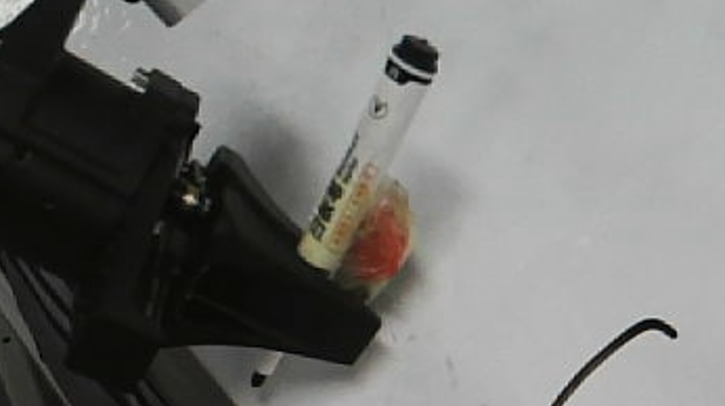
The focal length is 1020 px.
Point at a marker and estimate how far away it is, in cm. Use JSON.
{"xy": [413, 59], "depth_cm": 30.1}
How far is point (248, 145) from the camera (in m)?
0.439
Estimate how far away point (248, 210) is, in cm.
33.6
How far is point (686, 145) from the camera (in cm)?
32.7
